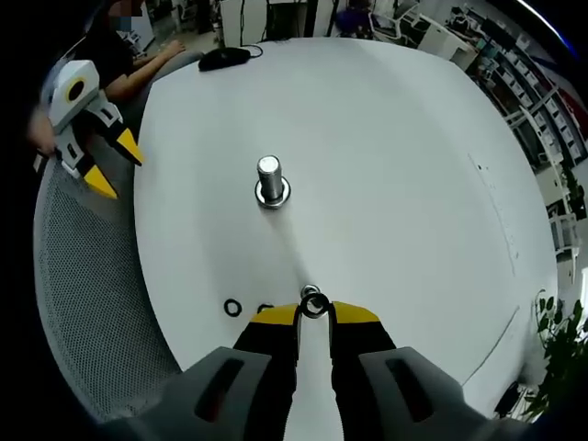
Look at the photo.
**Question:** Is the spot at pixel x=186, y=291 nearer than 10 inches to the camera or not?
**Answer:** yes

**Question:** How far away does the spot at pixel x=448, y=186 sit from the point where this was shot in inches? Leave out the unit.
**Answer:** 9.6

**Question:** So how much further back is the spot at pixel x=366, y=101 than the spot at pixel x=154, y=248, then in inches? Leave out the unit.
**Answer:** 3.7

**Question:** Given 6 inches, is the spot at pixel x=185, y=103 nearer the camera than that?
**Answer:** no

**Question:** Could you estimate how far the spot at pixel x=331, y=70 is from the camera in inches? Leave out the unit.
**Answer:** 11.6

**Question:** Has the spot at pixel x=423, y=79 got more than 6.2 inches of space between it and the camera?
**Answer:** yes

